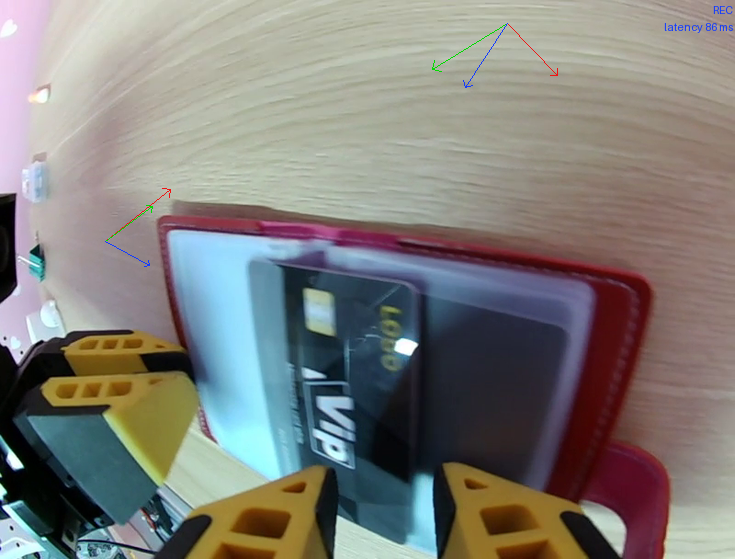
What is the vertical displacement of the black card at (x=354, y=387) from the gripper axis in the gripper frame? Approximately 0.8 in up.
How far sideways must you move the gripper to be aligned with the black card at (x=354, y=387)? Just about 0.3 in to the left.
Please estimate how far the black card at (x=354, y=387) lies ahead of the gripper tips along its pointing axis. About 0.6 in, forward only.
